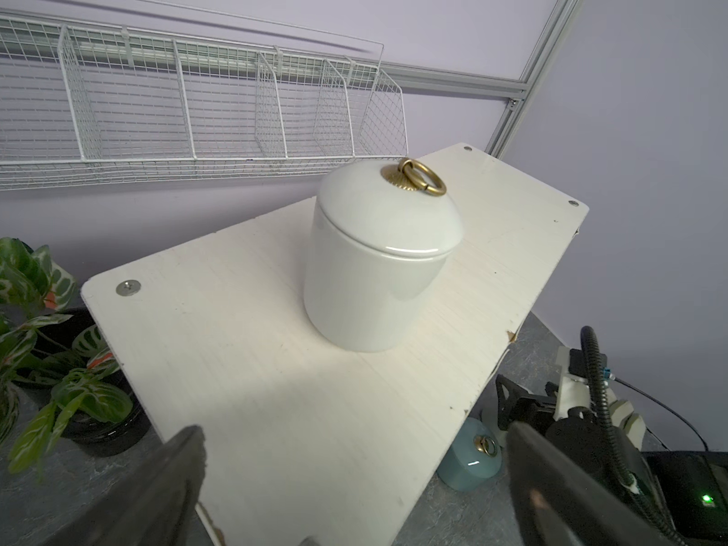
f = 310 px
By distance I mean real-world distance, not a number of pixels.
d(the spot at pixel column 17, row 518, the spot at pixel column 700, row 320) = 1.049 m
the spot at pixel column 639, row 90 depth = 0.599 m
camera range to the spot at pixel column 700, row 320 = 0.588 m
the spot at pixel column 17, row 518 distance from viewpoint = 0.329 m
